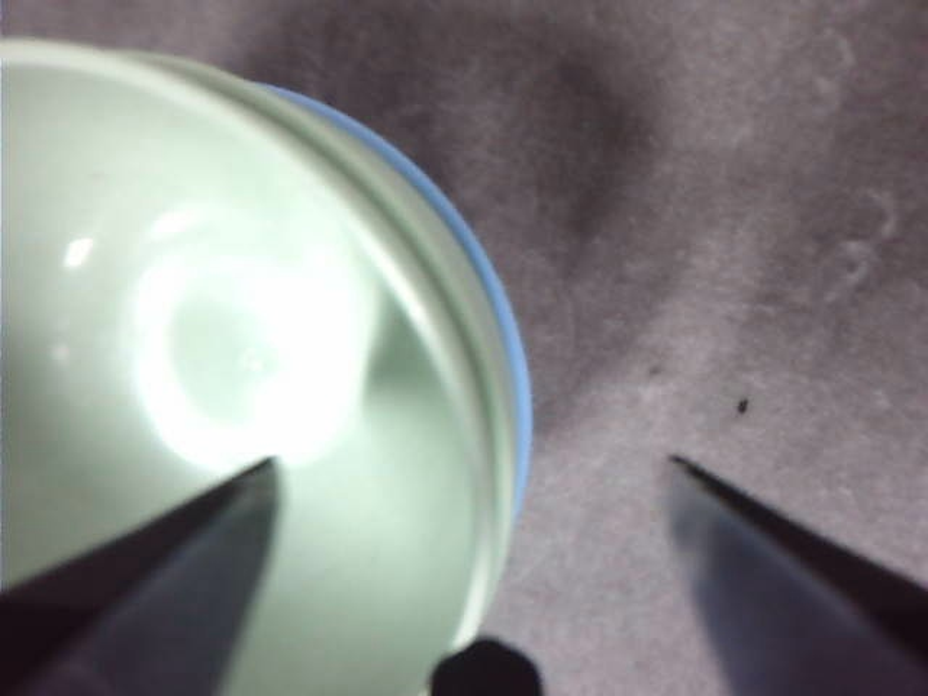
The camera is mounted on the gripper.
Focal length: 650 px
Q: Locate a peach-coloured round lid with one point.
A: I don't see the peach-coloured round lid anywhere in the frame.
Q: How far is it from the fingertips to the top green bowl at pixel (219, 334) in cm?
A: Something like 8.1 cm.
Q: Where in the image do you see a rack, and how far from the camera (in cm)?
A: I can't see the rack here.
